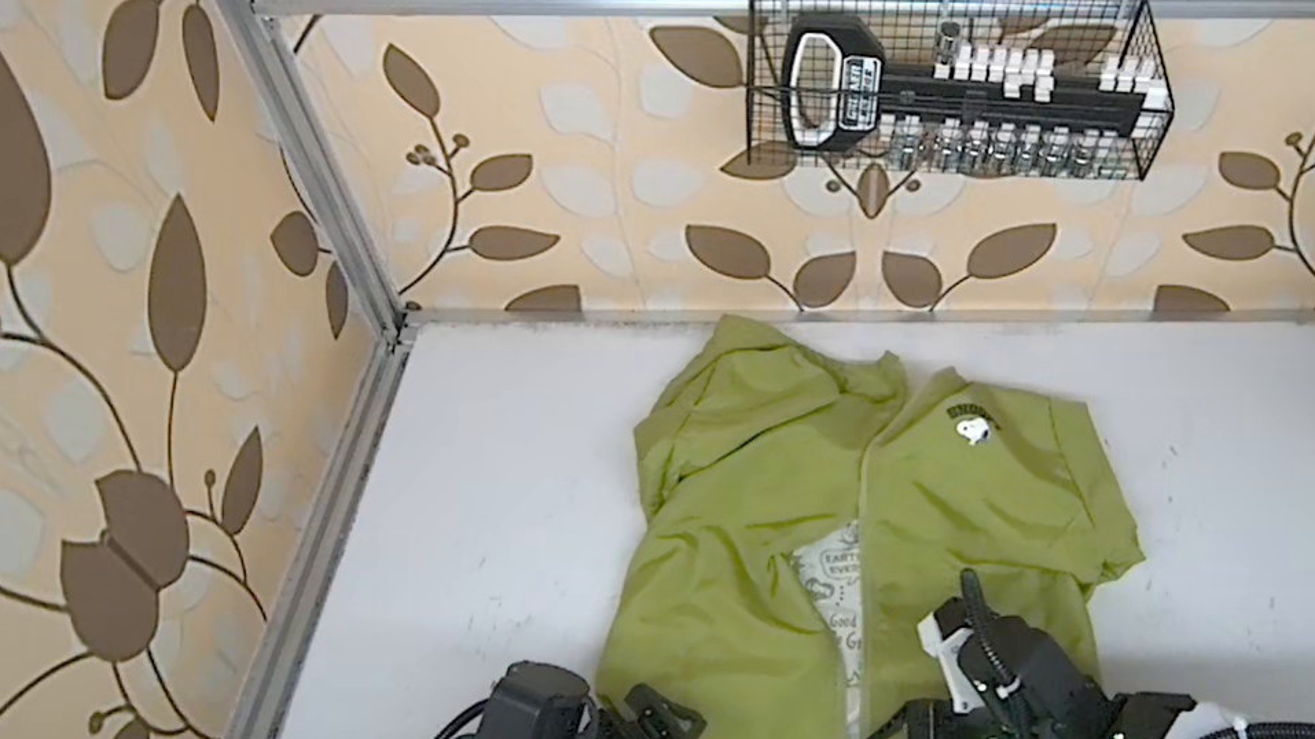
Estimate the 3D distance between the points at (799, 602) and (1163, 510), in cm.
40.0
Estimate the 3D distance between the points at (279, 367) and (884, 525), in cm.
64.7
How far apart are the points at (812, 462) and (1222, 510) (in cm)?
43.3
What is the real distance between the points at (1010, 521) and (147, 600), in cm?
76.1
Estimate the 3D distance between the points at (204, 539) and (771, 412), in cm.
53.9
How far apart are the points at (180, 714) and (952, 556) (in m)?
0.715
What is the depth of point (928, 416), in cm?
99.2
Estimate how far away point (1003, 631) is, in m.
0.706
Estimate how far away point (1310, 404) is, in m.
1.151
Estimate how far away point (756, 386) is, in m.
1.091
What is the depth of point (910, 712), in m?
0.788
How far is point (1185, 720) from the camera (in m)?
0.631
